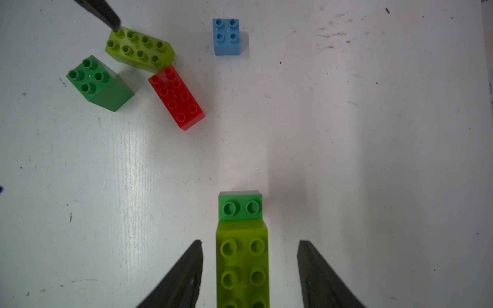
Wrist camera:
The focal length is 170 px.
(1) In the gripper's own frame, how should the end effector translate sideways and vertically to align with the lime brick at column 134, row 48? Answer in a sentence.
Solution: Move 5.2 inches to the left and 3.9 inches up.
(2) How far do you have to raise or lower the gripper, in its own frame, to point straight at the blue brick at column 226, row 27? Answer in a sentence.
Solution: You'd move 4.8 inches up.
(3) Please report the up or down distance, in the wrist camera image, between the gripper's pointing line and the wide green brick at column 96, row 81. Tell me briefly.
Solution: Looks like 2.8 inches up.
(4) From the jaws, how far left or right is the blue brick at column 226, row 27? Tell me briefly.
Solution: 1.1 inches to the left, approximately.
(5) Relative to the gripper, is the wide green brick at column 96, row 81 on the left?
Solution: Yep.
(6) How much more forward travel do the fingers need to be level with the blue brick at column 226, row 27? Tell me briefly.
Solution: Something like 7.3 inches.
